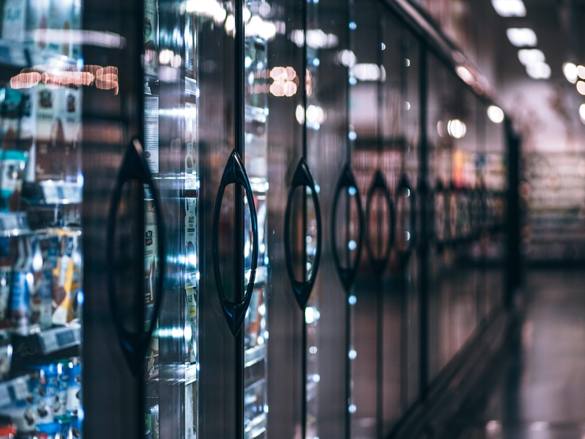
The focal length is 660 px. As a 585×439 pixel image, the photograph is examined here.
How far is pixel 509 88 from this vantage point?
15.5 metres

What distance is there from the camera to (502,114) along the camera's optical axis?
364 inches

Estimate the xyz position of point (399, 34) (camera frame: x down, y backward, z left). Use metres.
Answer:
(-1.06, -3.77, -0.61)

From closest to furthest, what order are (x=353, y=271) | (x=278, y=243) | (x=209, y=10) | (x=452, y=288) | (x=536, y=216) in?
(x=209, y=10) → (x=278, y=243) → (x=353, y=271) → (x=452, y=288) → (x=536, y=216)

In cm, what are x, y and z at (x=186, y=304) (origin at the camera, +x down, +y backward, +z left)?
(21, -166, 27)

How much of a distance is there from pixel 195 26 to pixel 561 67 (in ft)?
47.7

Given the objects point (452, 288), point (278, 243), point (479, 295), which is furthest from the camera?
point (479, 295)

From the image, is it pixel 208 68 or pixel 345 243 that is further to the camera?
pixel 345 243

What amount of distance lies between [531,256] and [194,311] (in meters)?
14.9

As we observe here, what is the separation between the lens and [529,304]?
9739mm

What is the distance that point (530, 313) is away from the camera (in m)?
8.87

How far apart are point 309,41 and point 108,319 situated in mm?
1586

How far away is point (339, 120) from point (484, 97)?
489 centimetres

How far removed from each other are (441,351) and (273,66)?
3.51m

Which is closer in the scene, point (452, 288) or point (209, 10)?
point (209, 10)

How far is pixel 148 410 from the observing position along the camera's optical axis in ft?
4.88

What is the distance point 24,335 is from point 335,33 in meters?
2.02

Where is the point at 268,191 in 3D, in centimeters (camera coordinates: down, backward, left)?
(-9, -217, 8)

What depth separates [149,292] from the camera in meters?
1.43

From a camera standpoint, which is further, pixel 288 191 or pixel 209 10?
pixel 288 191

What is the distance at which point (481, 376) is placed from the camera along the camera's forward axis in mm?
5465

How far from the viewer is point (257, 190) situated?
2.09 meters

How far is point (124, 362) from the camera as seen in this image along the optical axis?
1.34 metres
